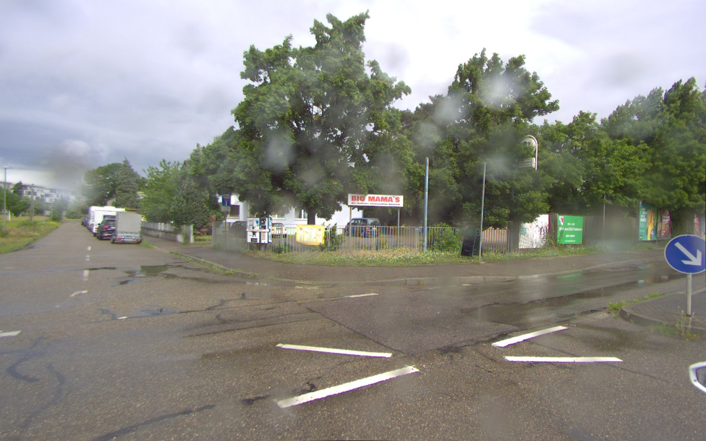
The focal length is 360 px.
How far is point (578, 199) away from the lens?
71.2ft

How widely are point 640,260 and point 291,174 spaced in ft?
46.7

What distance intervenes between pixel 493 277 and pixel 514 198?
722cm

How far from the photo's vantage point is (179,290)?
323 inches

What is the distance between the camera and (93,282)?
9.08 m

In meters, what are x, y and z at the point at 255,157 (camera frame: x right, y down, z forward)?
(-4.20, -2.65, 15.14)

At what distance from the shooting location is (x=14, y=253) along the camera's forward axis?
1646cm

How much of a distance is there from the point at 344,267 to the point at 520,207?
9061mm

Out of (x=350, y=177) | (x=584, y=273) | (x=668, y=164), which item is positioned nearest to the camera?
(x=584, y=273)

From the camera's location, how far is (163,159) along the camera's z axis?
32.8 meters

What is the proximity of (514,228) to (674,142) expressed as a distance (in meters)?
17.3

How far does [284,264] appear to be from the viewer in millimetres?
11818

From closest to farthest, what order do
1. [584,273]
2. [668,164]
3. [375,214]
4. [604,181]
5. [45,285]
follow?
[584,273], [45,285], [604,181], [668,164], [375,214]

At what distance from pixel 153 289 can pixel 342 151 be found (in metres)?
8.98

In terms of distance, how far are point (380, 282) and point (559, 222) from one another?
48.4 feet

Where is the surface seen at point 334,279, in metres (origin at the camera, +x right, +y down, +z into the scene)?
(-0.58, 1.48, 9.87)

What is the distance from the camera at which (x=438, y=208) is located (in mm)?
19095

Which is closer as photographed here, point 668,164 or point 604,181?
point 604,181

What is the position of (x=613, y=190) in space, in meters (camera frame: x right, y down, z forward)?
(15.08, -1.85, 21.13)

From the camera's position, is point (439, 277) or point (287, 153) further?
point (287, 153)

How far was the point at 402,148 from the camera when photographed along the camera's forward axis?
1538 cm

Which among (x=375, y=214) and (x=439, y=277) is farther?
(x=375, y=214)

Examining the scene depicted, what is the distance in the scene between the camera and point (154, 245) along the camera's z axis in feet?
69.5
